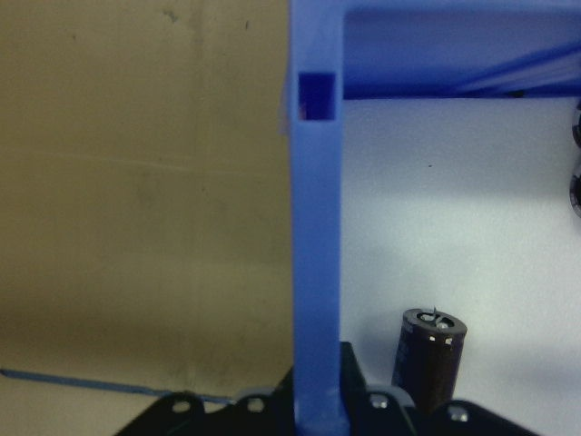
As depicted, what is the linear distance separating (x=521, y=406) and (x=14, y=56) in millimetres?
556

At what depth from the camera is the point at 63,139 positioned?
363mm

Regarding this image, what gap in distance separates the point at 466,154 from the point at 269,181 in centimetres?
16.6

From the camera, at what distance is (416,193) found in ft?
1.171

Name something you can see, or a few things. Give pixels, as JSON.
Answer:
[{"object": "dark cylinder", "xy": [428, 359]}]

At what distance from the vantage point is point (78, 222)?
38.1 centimetres

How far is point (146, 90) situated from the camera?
350 millimetres

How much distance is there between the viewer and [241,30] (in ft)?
1.102

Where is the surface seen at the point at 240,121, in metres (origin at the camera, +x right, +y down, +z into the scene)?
(-0.045, -0.081, 0.353)

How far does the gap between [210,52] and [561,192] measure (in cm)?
31.4

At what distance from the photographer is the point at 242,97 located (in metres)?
0.349

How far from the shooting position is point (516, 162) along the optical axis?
347 mm

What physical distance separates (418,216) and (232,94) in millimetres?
189

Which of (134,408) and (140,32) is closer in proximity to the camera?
(140,32)

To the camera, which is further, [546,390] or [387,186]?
[546,390]

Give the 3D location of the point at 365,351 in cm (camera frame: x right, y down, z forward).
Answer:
(6.7, 12.6, 39.5)

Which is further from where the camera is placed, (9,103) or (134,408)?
(134,408)

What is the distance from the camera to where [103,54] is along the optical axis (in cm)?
34.4
